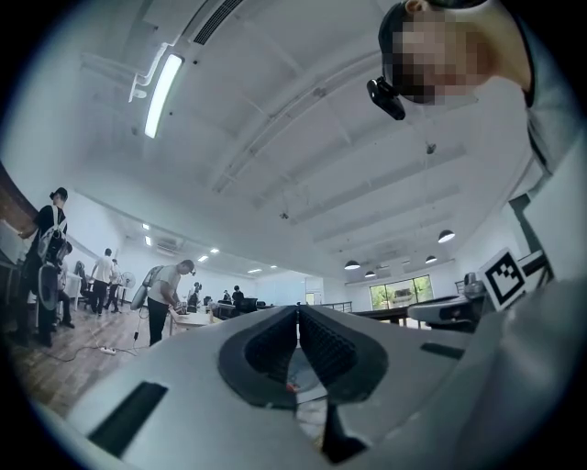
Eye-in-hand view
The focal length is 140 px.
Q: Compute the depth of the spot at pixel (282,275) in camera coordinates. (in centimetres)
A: Roughly 576.2 centimetres
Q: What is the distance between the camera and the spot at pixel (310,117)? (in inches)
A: Roughly 70.6 inches
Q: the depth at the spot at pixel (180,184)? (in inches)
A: Roughly 91.9 inches
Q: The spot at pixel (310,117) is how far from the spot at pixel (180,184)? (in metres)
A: Roughly 2.850 metres
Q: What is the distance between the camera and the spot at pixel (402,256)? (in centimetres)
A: Roughly 521.1 centimetres
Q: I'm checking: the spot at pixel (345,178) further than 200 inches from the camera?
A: No
